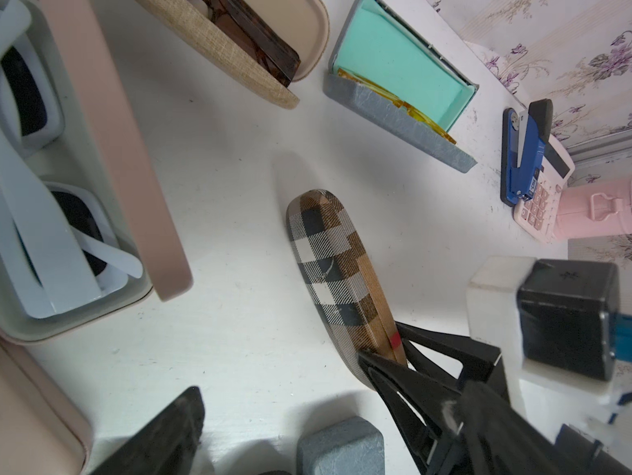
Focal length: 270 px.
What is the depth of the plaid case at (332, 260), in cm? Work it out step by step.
Real size ≈ 11.8 cm
Edge pixels: (303, 194), (373, 352)
Apparent size = √((373 - 303)² + (352 - 194)²) = 173 px
Distance = focal length × real size / apparent size = 270 × 11.8 / 173 = 18.4 cm
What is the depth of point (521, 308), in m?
0.108
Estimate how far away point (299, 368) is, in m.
0.222
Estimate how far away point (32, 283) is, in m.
0.140
